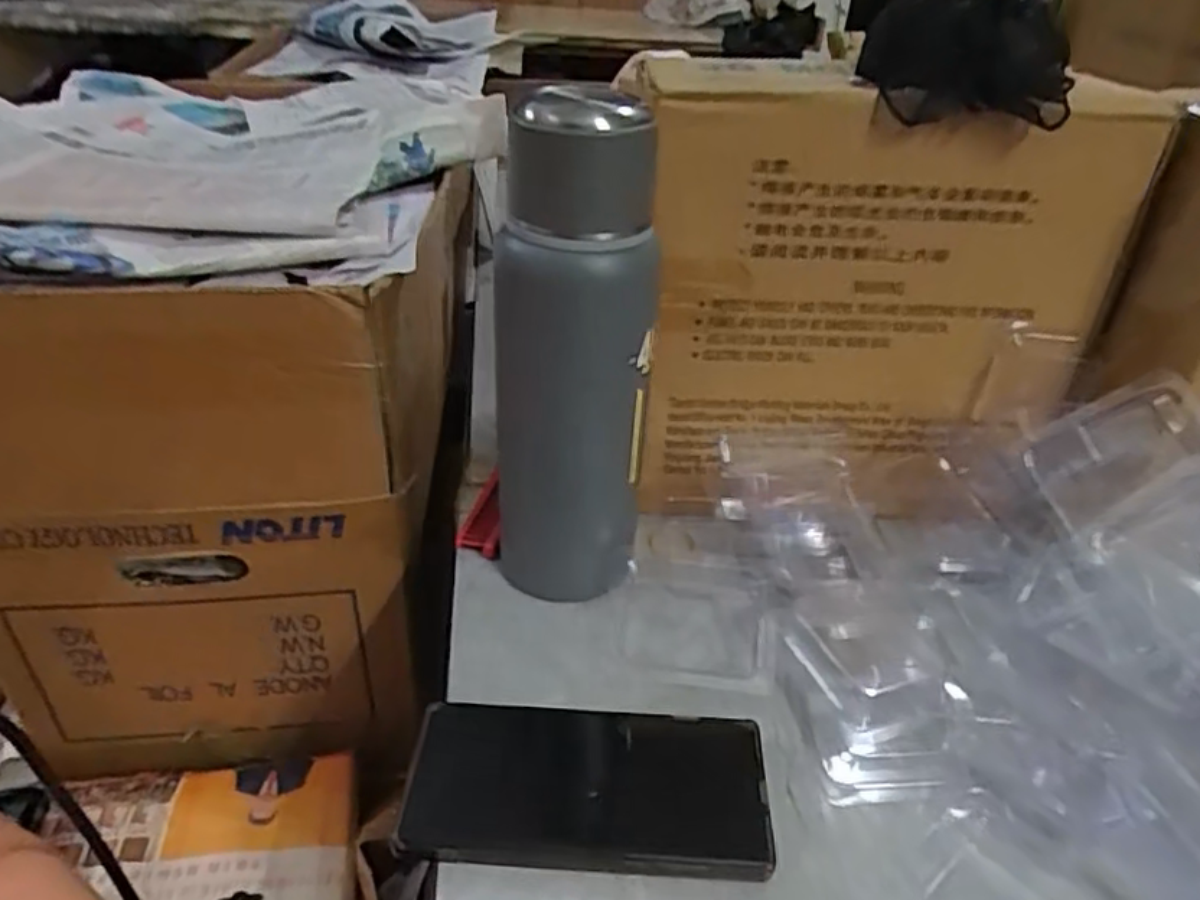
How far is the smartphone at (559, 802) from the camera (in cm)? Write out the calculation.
Edges: (404, 789), (770, 807)
True size parallel to the image plane ≈ 16.8 cm
Size in pixels = √((770 − 404)² + (807 − 789)²) = 366 px
Focal length ≈ 820 px
Distance = focal length × true size ÷ size in pixels = 820 × 16.8 ÷ 366 = 37.6 cm
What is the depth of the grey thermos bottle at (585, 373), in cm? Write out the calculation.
Edges: (575, 83), (575, 603)
True size parallel to the image plane ≈ 27.6 cm
Size in pixels = 603 − 83 = 520 px
Distance = focal length × true size ÷ size in pixels = 820 × 27.6 ÷ 520 = 43.5 cm
